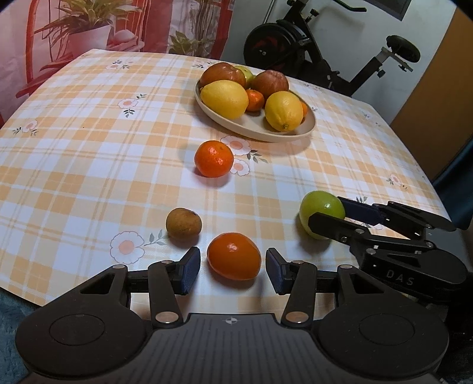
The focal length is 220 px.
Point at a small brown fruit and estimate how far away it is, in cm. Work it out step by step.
Location: (183, 226)
Edges: (165, 220), (201, 229)
Span in pixels = sqrt((201 - 165)^2 + (229 - 220)^2) = 37 px
True span ≈ 2.9 cm
Depth = focal length * true span / span in pixels = 220 * 2.9 / 37 = 17.2 cm
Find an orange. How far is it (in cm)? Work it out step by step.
Location: (233, 256)
Edges: (234, 232), (234, 280)
Span in pixels = 280 - 232 = 48 px
True span ≈ 3.6 cm
Depth = focal length * true span / span in pixels = 220 * 3.6 / 48 = 16.5 cm
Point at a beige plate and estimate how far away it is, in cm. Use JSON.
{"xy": [266, 134], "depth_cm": 25.7}
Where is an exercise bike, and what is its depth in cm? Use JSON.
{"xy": [310, 44], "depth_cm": 101.8}
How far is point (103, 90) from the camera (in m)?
0.293
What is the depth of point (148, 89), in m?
0.317
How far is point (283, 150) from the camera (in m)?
0.291
